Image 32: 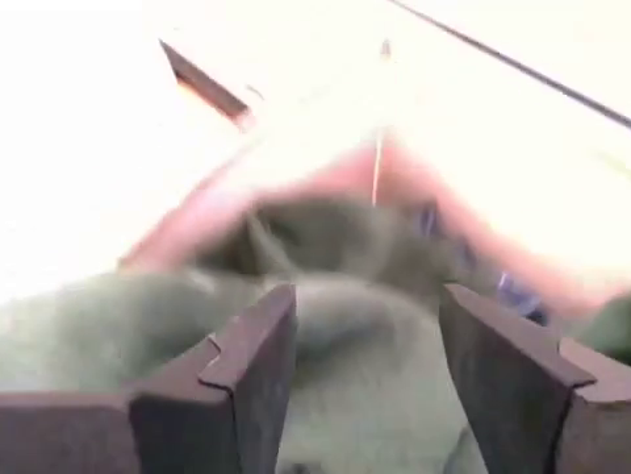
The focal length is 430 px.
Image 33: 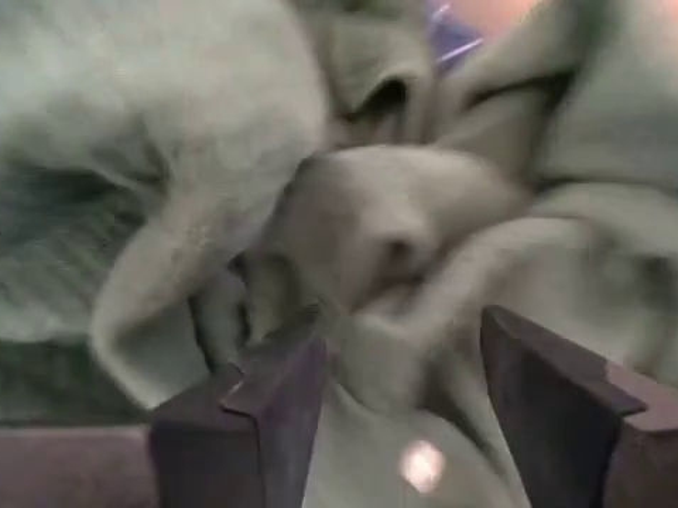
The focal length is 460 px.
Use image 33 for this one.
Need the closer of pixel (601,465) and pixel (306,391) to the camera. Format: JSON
{"value": "pixel (601,465)"}
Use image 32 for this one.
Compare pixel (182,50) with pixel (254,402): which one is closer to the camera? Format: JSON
{"value": "pixel (254,402)"}
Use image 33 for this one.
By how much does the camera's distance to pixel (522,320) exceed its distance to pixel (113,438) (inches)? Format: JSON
{"value_in": 2.2}
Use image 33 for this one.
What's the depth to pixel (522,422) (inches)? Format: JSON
{"value_in": 3.2}
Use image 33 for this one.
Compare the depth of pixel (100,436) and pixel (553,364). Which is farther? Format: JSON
{"value": "pixel (553,364)"}
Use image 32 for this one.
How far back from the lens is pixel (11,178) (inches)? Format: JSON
{"value_in": 15.6}
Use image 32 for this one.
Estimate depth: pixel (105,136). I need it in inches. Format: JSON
{"value_in": 17.4}
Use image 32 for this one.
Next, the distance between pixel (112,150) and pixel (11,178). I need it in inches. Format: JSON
{"value_in": 3.6}
